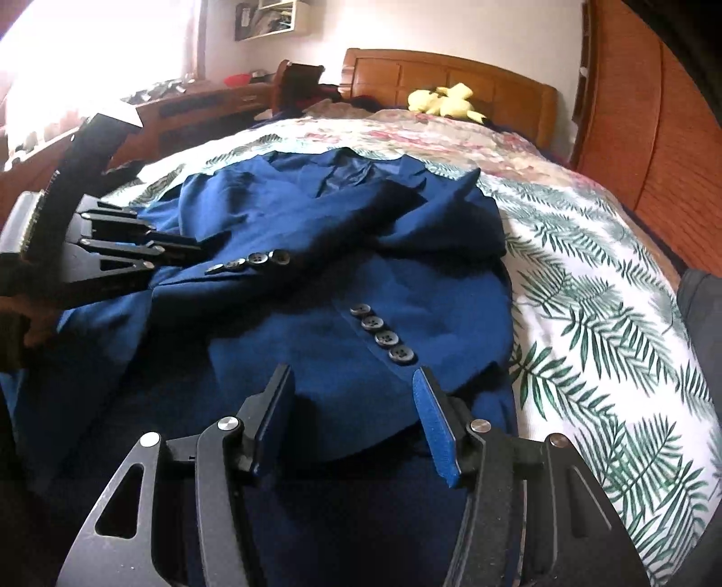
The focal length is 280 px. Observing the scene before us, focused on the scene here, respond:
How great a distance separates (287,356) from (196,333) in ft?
0.19

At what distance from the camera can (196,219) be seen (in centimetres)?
25.1

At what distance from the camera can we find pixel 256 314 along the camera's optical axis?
0.519 ft

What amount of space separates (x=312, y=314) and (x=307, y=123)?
1.17 m

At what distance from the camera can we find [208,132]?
119.4 centimetres

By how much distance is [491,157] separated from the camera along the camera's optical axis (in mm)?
746

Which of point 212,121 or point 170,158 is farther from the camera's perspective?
point 212,121

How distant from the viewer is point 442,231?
22.1 centimetres

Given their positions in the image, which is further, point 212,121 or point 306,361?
point 212,121

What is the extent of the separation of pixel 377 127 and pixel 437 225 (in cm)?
109.6

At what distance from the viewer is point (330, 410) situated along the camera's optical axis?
116 mm

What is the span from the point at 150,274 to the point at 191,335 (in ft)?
0.16

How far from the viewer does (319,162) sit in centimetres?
47.3

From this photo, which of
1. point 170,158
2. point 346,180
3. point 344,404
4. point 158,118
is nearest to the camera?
point 344,404

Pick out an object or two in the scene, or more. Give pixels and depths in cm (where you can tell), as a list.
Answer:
- desk (190, 109): 101.3 cm
- jacket (406, 289): 19.7 cm
- wooden headboard (497, 90): 119.3 cm
- floral quilt (406, 131)
- wooden wardrobe (654, 113)
- palm-leaf cover (609, 325)

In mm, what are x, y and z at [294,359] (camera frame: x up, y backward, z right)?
(-31, -138, -30)

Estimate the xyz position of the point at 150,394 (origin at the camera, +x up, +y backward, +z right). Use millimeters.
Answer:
(-50, -111, -108)

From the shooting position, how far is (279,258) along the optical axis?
0.570 feet
